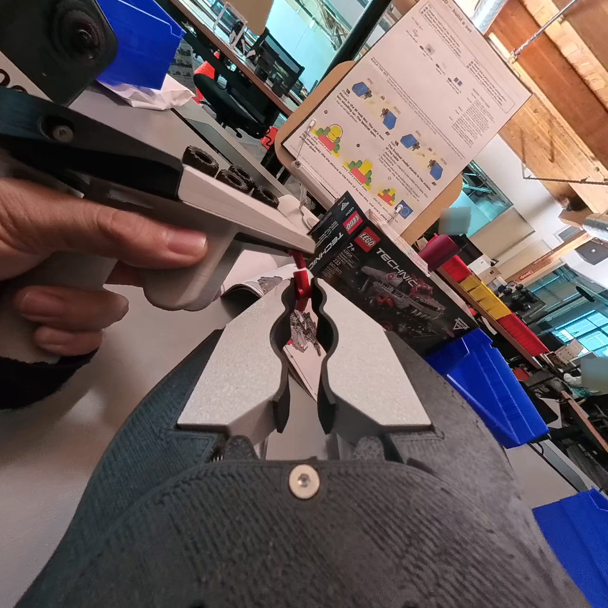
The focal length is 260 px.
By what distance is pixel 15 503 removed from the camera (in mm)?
118

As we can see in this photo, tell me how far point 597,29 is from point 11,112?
5.083 metres

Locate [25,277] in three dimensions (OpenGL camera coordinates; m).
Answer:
(-0.115, 0.011, -0.105)

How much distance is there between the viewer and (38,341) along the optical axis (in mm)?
108

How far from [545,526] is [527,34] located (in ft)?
18.746

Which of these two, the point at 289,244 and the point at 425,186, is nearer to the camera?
the point at 289,244

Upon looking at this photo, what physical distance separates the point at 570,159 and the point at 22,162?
7272 mm

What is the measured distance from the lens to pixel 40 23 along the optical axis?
11.3 cm

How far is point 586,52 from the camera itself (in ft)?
9.497

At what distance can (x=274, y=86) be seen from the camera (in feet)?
5.082

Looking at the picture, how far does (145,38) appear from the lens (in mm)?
383

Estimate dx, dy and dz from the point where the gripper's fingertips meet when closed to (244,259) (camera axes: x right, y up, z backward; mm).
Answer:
(-81, 47, -196)

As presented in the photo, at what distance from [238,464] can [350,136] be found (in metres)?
0.570

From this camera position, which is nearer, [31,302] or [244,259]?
[31,302]

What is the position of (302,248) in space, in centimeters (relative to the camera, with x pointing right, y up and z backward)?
(-0.1, 2.7, -12.4)

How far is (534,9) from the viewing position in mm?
3272

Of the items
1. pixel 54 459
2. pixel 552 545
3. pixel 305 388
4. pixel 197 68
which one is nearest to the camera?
pixel 54 459

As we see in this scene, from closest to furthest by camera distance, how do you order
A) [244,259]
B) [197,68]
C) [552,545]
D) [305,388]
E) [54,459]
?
[54,459]
[305,388]
[244,259]
[552,545]
[197,68]

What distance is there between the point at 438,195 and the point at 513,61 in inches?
216.76

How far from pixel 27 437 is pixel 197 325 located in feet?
0.418

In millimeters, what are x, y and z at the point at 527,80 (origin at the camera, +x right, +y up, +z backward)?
(3447, 3442, -3930)

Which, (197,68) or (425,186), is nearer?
(425,186)

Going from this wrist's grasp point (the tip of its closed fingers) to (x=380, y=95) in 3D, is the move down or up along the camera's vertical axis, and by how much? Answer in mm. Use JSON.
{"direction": "up", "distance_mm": 380}

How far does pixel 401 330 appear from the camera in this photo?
1.518 feet

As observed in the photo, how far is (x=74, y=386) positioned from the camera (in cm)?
15.8

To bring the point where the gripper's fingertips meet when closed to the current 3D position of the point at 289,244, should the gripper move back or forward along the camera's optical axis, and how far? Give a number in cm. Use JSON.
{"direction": "back", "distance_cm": 3.0}

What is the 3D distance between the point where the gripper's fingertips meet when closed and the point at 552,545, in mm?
595
